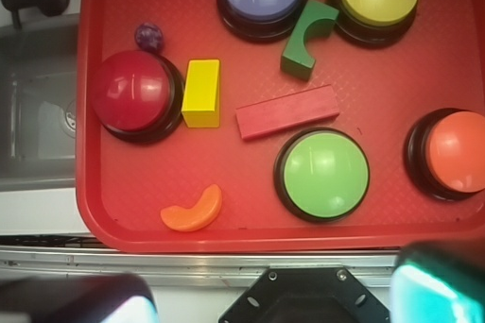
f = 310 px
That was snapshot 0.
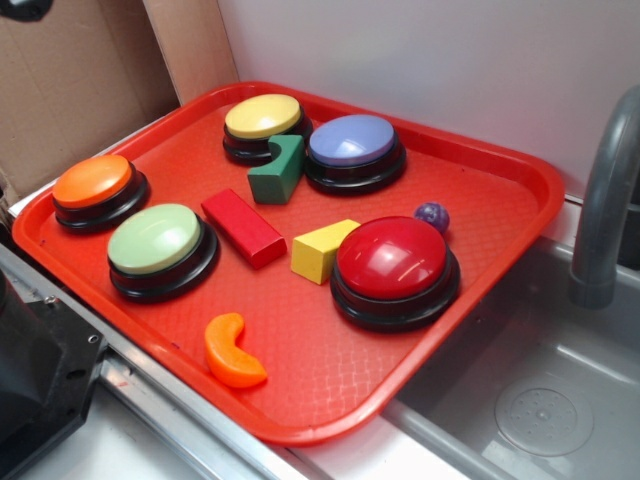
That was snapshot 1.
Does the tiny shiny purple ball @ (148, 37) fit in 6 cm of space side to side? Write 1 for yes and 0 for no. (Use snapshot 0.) 1
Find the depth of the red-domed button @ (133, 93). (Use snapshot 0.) About 26.7 cm.
